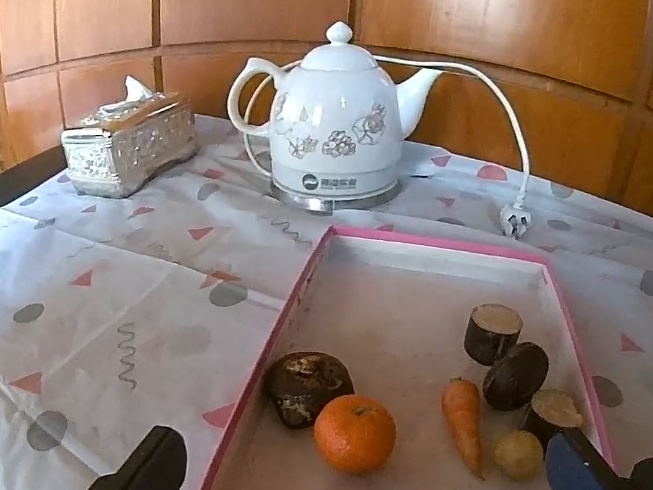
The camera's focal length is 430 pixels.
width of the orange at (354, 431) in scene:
4 cm
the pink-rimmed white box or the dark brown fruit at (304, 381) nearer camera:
the dark brown fruit
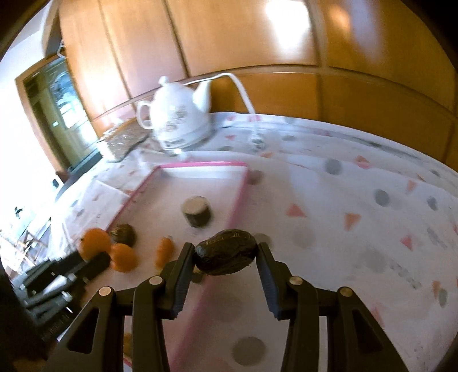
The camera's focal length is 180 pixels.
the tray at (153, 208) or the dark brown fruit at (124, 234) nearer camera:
the dark brown fruit
